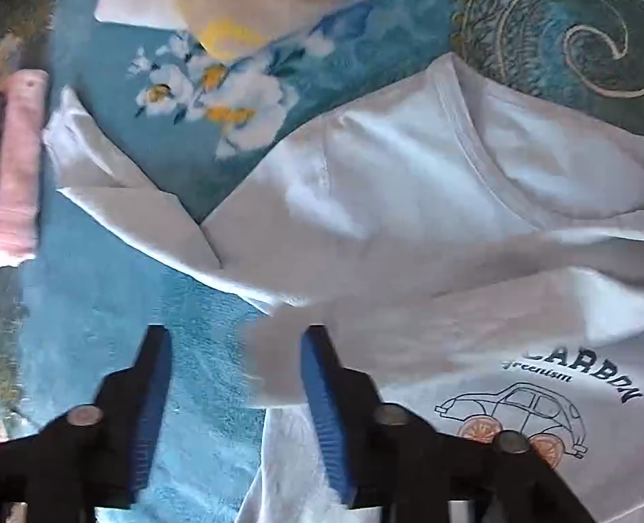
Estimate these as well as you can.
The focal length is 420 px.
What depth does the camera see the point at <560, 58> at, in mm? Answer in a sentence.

It's 180mm away.

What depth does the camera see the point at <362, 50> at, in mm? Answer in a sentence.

It's 225mm away.

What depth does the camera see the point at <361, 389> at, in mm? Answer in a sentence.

It's 95mm away.

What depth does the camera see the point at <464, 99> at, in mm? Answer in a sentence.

It's 205mm away.

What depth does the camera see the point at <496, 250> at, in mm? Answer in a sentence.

It's 200mm away.

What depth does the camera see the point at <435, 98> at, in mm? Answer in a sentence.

It's 209mm away.

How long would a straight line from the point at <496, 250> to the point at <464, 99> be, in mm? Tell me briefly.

Best guess: 80mm.

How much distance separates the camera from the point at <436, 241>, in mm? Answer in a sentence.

It's roughly 213mm from the lens.

